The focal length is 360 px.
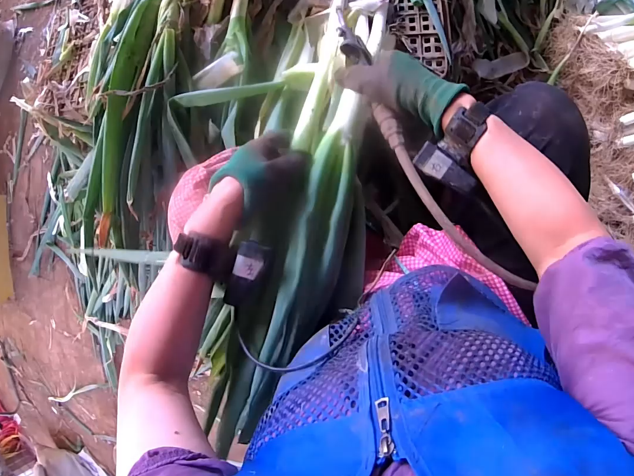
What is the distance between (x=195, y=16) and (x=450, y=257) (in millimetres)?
571

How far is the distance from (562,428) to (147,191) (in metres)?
0.710

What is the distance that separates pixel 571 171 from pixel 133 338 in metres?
0.510

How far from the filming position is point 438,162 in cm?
35.9

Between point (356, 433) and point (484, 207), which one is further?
point (484, 207)

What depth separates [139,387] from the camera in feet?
0.953

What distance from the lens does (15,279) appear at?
1.331m

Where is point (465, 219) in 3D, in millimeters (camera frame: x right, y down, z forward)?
(190, -22, 438)

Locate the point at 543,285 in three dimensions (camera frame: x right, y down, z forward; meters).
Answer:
(0.198, 0.044, 0.272)

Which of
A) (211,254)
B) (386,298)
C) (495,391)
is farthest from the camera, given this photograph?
(386,298)

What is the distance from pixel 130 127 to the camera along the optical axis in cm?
56.1

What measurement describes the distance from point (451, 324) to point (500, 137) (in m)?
0.184

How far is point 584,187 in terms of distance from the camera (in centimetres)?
35.6

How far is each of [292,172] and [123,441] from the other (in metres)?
0.331

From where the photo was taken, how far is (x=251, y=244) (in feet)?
1.195

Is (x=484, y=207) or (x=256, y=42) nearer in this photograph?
(x=484, y=207)

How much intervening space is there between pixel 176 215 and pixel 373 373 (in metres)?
0.342

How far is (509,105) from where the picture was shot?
1.281ft

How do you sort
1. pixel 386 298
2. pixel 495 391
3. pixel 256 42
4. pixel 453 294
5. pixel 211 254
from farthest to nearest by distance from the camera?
pixel 256 42
pixel 386 298
pixel 211 254
pixel 453 294
pixel 495 391

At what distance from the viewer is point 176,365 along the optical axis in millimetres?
334

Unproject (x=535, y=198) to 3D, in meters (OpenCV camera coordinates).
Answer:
(0.199, -0.033, 0.285)

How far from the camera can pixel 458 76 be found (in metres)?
0.767

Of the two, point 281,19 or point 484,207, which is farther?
point 281,19
